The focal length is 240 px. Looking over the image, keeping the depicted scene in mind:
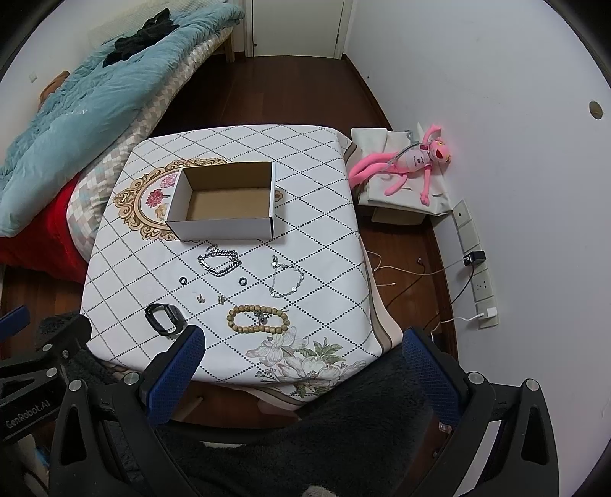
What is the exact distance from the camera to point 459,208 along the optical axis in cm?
69.1

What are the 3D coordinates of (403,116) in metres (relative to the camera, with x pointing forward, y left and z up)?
(0.966, -0.511, 0.737)

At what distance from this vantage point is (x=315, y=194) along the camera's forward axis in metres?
0.45

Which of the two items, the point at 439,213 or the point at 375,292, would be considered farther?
the point at 439,213

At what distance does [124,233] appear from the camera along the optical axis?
1.264 ft

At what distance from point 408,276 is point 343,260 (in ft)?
1.95

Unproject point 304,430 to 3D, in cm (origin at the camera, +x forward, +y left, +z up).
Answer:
(26.1, -0.1, -23.4)

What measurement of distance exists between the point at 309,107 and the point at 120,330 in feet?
4.87

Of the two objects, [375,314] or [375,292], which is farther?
[375,292]

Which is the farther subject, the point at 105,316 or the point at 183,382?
the point at 105,316

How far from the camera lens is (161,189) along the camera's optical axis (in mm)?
430

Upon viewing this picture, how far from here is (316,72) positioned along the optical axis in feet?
4.90

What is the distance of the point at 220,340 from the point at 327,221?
0.28 meters

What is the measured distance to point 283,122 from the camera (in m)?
1.18

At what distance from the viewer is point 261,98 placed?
1269 millimetres

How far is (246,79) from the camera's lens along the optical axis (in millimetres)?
1384

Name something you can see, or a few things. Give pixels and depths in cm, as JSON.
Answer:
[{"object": "pink plush toy", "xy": [412, 161], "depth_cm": 76.7}]

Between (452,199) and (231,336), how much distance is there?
0.84 m
